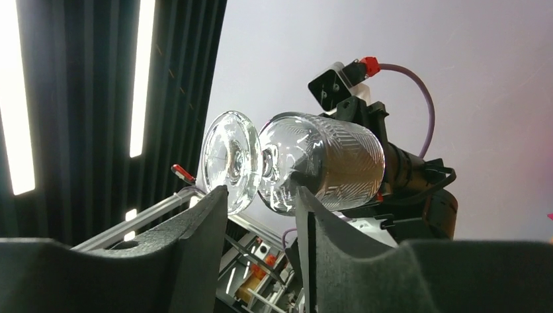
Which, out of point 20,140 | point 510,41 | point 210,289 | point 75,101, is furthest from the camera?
point 75,101

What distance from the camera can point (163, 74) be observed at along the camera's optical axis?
218.3cm

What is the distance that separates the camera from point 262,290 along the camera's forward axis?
4.450 metres

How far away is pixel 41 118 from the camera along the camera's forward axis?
61.04 inches

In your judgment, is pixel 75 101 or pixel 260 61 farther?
pixel 75 101

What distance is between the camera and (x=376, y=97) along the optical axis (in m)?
0.717

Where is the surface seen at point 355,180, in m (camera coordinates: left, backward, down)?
(-0.059, -0.213, 0.018)

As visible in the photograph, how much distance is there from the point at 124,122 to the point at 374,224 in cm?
211.8

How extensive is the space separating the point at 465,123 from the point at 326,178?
2.007ft

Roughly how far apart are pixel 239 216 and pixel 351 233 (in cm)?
94.5

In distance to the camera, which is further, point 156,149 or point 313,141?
point 156,149

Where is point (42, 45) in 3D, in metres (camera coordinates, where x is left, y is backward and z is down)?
(1.192, -1.415, -0.561)

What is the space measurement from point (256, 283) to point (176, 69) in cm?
352.7

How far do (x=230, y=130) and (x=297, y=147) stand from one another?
0.049 metres

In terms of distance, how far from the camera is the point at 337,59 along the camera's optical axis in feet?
2.394

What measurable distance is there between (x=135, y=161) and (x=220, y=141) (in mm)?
2430

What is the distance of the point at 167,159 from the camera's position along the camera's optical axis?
2.645 meters

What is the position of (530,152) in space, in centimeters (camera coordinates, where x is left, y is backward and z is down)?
(-54.4, -61.1, -0.9)

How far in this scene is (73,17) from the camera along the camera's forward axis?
1490 mm

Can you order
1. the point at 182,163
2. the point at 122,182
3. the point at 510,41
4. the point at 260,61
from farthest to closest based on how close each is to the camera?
the point at 182,163 > the point at 122,182 > the point at 260,61 > the point at 510,41

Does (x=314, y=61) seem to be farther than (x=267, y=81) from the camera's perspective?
No

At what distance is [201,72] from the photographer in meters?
2.569

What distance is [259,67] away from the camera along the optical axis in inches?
32.67
